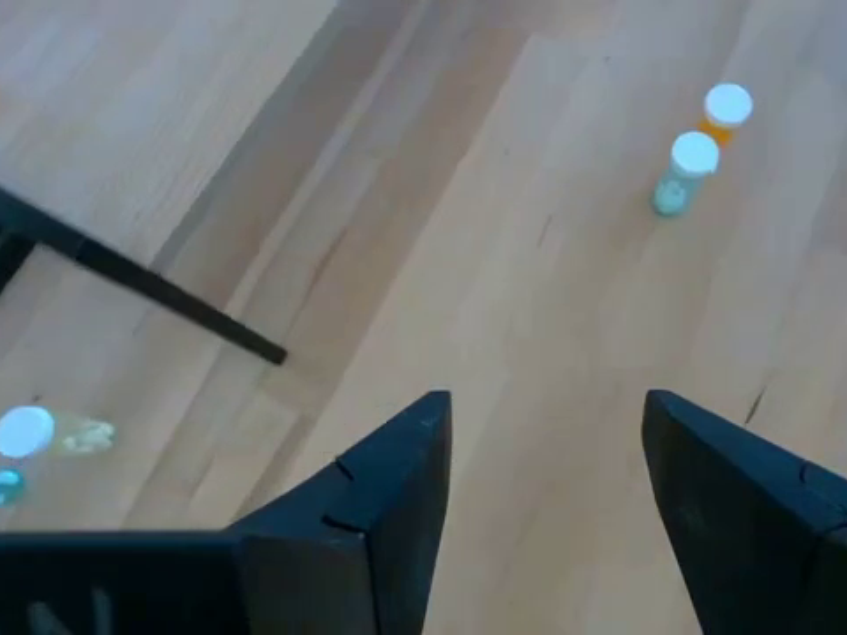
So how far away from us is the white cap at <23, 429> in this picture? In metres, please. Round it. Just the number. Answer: 0.30
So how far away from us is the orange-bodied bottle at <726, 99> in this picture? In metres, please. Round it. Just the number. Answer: 0.34
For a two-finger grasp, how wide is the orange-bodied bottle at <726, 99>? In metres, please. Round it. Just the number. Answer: 0.03
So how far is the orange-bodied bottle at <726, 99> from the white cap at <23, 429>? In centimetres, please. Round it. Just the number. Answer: 43
